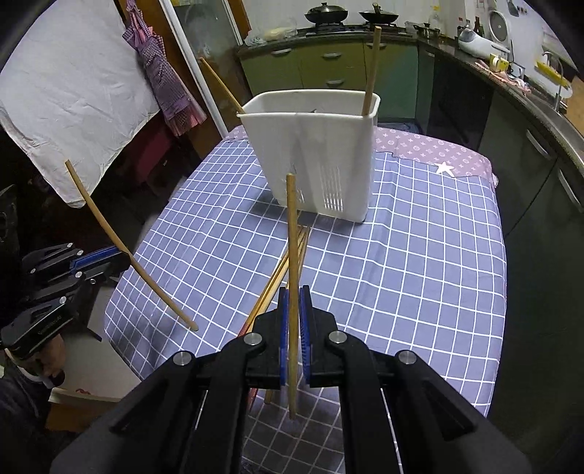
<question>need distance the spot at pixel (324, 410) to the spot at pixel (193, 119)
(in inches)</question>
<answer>I'd say 56.7 in.</answer>
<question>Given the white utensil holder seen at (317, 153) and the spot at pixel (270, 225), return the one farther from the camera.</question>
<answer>The more distant is the spot at pixel (270, 225).</answer>
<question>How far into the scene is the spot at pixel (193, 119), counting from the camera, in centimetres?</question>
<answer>112.0 cm or so.</answer>
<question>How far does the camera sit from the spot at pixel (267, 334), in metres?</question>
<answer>0.085 m.</answer>
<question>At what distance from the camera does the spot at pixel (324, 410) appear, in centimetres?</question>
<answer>Depth: 18.0 cm.</answer>
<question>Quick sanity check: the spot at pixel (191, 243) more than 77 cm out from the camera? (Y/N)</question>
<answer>N</answer>
